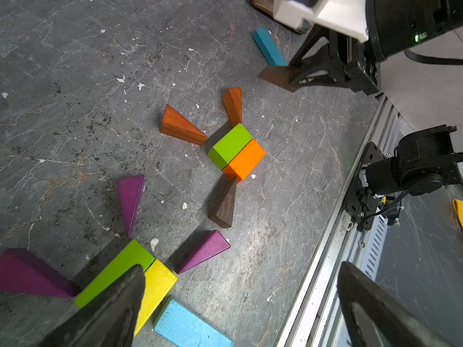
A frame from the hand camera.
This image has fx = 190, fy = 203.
With respect to the gripper tips, the lateral displacement of the yellow brick seen at (161, 278) is 78 millimeters left.
The remaining forward travel before the fingers are even with the green brick seen at (227, 148) is 186 millimeters.
Depth-wise, along the approach, the yellow brick seen at (161, 278) lies in front of the fingers by 62 millimeters.
In this camera frame, the fingers aim at the yellow brick seen at (161, 278) once they move down.
I need to move sideways to line up with the green brick seen at (227, 148), and the move is 18 millimeters left.
